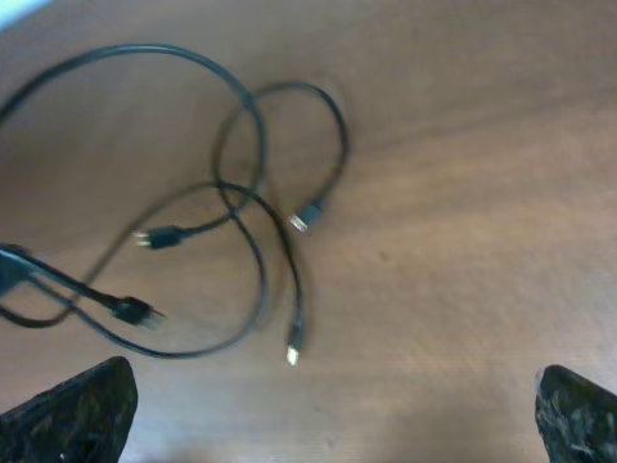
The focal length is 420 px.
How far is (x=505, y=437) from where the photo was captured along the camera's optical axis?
289 millimetres

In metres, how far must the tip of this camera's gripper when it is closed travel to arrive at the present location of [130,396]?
0.047

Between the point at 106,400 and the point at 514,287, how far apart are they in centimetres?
29.3

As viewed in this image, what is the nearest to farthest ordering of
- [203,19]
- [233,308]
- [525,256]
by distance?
[525,256], [233,308], [203,19]

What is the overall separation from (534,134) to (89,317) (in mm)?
505

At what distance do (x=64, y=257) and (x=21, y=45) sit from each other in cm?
39.1

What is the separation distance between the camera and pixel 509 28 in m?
0.343

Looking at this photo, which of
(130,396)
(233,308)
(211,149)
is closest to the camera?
(130,396)

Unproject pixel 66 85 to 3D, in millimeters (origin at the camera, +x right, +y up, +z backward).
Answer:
(-344, 208, -617)

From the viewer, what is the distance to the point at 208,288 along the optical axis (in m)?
0.434

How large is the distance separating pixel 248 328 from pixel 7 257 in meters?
0.216

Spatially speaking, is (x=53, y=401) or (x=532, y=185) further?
(x=532, y=185)

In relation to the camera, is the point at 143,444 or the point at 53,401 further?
the point at 143,444

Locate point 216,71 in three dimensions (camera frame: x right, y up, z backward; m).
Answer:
(-0.104, 0.183, -0.484)

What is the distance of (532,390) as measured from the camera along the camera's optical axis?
0.939 ft

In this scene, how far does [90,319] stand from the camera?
1.653 ft

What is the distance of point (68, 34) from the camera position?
64.0cm

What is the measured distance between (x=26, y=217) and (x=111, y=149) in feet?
0.557

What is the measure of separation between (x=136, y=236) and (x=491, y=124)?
395 millimetres

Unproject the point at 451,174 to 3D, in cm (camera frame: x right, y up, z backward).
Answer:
(12.0, 4.8, -34.2)

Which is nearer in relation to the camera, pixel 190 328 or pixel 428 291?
pixel 428 291

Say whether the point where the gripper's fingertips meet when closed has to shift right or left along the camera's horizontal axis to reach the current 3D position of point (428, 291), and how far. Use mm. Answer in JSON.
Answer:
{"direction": "right", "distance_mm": 91}

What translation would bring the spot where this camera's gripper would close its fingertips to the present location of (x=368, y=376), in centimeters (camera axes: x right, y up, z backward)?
(4.3, -8.5, -24.8)

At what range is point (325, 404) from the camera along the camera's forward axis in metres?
0.355

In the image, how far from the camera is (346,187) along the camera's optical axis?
1.261 feet

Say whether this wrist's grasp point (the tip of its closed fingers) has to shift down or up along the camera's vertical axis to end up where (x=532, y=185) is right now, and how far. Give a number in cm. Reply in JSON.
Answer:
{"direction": "up", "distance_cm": 7.0}

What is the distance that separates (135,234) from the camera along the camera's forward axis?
497 millimetres
